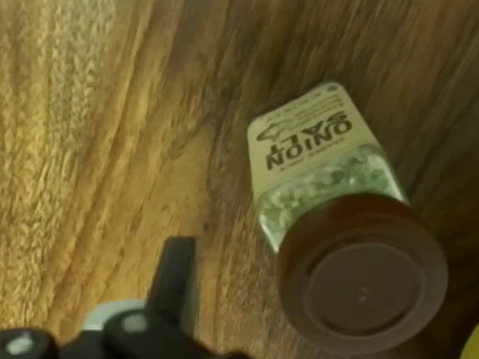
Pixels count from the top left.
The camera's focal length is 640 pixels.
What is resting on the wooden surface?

A bottle of onion salt

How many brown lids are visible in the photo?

One brown lid

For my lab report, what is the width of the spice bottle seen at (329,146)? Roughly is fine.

About 4 cm.

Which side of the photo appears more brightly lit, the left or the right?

Left

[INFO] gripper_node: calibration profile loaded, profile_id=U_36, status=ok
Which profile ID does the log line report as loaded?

The log line reports that profile ID U_36 was loaded.

